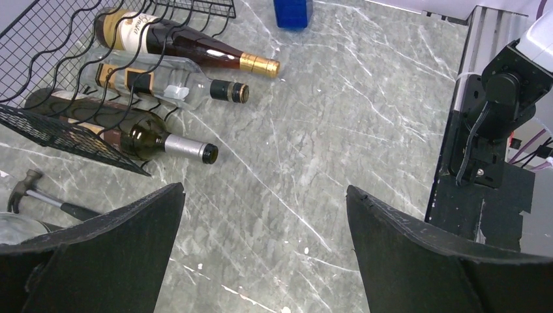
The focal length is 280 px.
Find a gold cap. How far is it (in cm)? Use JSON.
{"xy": [256, 64], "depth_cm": 46.0}
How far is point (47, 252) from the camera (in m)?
0.061
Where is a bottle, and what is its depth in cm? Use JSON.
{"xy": [190, 45], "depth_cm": 46.5}
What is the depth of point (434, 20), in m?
0.552
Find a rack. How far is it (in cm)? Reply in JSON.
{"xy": [47, 38], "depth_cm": 51.9}
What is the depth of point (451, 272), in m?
0.061
